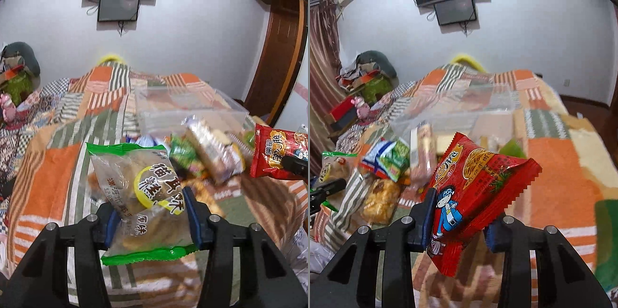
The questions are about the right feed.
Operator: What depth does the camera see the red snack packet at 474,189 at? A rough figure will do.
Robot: 3 in
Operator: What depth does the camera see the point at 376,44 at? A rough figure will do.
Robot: 48 in
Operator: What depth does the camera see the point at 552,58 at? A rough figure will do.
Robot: 45 in
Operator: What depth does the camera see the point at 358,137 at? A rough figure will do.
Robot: 29 in
